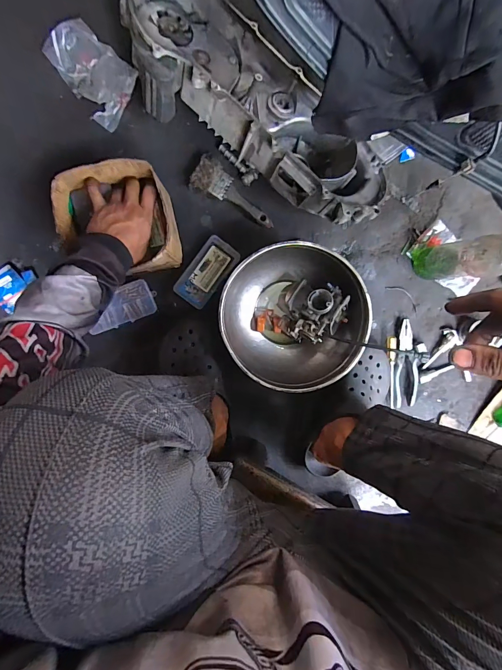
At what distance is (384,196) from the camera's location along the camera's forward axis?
0.54 meters

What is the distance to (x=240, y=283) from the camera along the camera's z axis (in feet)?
1.98

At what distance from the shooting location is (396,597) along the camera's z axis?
13.17 inches

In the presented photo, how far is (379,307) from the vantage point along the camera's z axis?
66.9cm

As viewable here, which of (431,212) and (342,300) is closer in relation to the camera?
(342,300)

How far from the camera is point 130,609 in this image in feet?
0.61

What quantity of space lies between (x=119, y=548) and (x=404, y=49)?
50.2 centimetres

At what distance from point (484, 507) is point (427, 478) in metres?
0.08

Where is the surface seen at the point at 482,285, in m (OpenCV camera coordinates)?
(0.472, -0.101, 0.689)

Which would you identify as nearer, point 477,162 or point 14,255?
point 477,162

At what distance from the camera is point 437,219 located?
657mm

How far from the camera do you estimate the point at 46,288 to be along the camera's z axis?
38.6 cm

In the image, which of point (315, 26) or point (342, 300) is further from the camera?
point (342, 300)

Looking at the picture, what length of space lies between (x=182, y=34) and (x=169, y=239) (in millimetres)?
333

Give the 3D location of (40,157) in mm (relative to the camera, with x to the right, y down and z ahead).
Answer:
(-350, -294, 559)

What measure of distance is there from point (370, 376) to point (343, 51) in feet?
1.61

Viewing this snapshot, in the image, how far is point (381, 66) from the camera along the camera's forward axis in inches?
14.22

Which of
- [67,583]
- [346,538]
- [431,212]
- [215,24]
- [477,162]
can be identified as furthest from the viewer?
[431,212]

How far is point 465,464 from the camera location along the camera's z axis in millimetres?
382

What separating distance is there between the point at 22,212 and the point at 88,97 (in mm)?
221

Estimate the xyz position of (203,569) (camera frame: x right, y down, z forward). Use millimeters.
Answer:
(-38, 187, 269)

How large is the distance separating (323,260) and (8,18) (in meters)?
0.61

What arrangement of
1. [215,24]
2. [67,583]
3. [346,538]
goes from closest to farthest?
[67,583] → [346,538] → [215,24]
